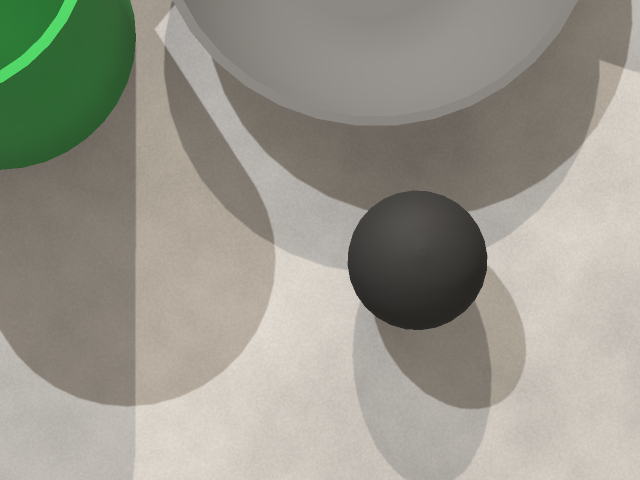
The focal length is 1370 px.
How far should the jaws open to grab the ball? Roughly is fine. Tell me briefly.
About 0.04 metres across.
